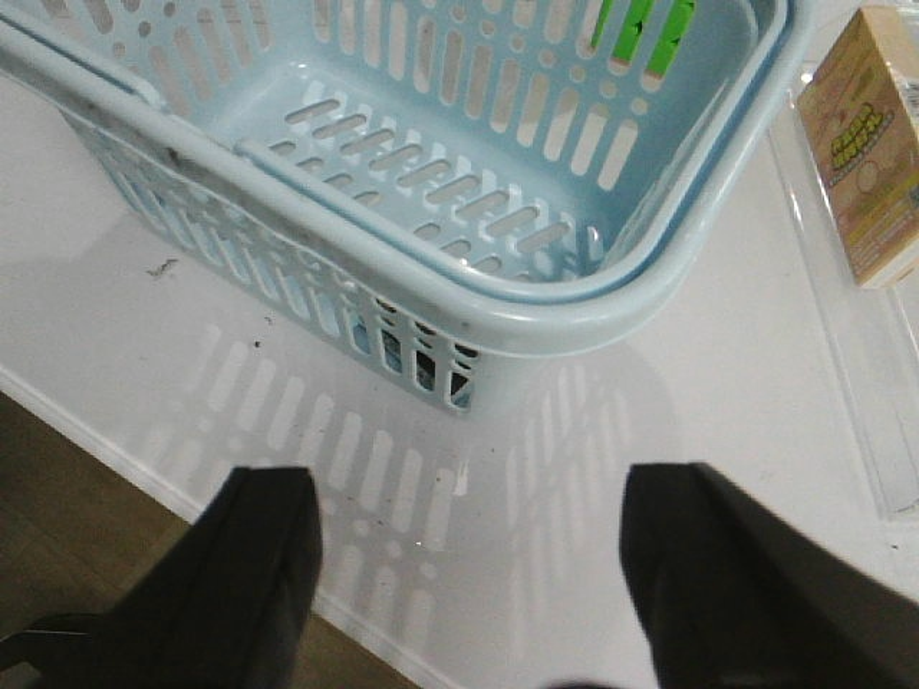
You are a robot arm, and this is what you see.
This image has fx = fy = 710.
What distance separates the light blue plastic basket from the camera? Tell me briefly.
Its depth is about 44.5 cm.
